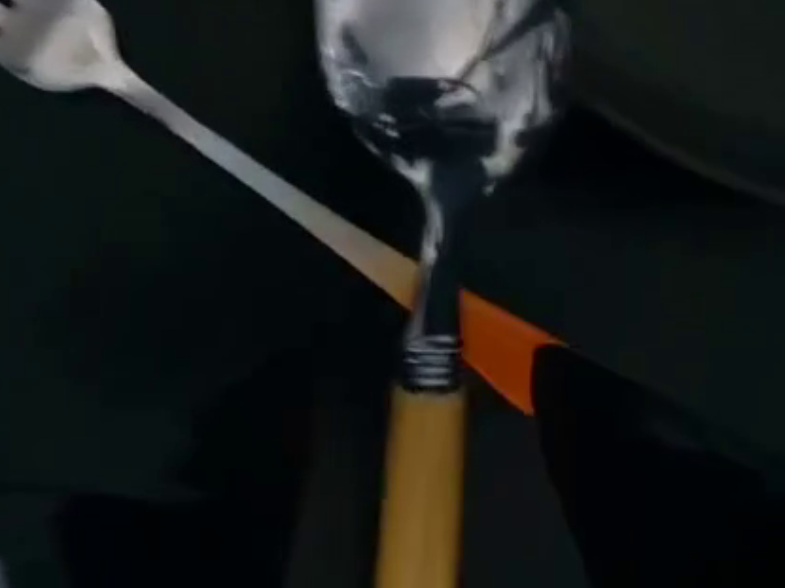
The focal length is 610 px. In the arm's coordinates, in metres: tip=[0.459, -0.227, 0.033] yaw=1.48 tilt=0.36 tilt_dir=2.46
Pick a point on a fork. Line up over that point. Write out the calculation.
Fork: at (14, 29)
Going straight down, the gripper lands at: (434, 377)
Offset right in the image ≈ -0.079 m
Offset up in the image ≈ 0.068 m
Image right, in the arm's axes = (cos(yaw), sin(yaw)) = (cos(1.48), sin(1.48)) = (0.091, 0.996)
Image up, in the arm's axes = (-sin(yaw), cos(yaw)) = (-0.996, 0.091)
Move = offset right × image right + offset up × image up = -0.079 × (0.091, 0.996) + 0.068 × (-0.996, 0.091) = (-0.075, -0.072) m
Target = tip + move = (0.459, -0.227) + (-0.075, -0.072) = (0.384, -0.299) m
Length of the move = √((-0.075)² + (-0.072)²) = 0.104 m
Lined up already (within 0.02 m)? 0.104 ≥ 0.02, so no
